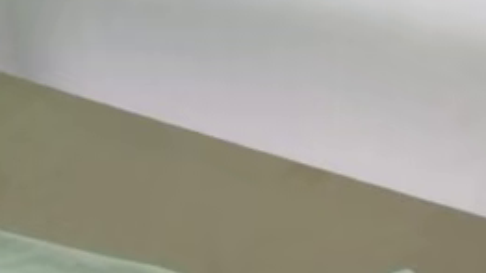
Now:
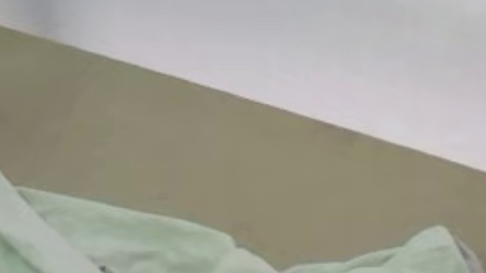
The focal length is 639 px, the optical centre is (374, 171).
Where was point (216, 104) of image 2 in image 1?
[188, 146]
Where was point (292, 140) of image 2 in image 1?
[262, 181]
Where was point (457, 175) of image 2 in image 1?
[425, 213]
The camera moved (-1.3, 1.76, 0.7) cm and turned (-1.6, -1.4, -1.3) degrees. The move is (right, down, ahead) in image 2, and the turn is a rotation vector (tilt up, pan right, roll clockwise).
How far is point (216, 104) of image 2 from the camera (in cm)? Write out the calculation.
Match in image 1: (188, 146)
Lens distortion: too large to triangulate
Estimated depth ≈ 56.0 cm
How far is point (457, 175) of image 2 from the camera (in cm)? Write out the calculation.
Match in image 1: (425, 213)
Lens distortion: small
With the camera's turn undone = (425, 213) rotated by (1.6, 1.4, 1.3) degrees = (440, 197)
Parallax in y = 197 - 175 = 22 px
Pixels from centre = 197 - 171 = 26 px
Depth = (focal length · move down - pixels from centre · move ahead) / parallax = (639 · 1.76 - 26 · 0.7) / 22 = (1124.64 - 18.2) / 22 = 1106.44 / 22 = 50.3 cm
